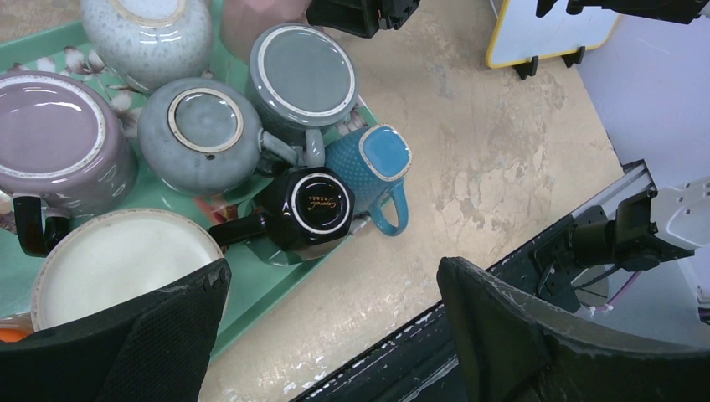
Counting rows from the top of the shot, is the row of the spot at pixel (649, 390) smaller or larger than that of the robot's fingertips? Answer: Larger
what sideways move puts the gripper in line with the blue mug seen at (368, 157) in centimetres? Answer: Right 1.5 centimetres
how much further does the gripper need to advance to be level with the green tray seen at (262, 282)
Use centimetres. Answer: 9.8 centimetres
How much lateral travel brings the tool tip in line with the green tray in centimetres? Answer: Left 8.7 centimetres
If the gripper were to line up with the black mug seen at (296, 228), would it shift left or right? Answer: Left
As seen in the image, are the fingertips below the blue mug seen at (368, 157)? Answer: Yes
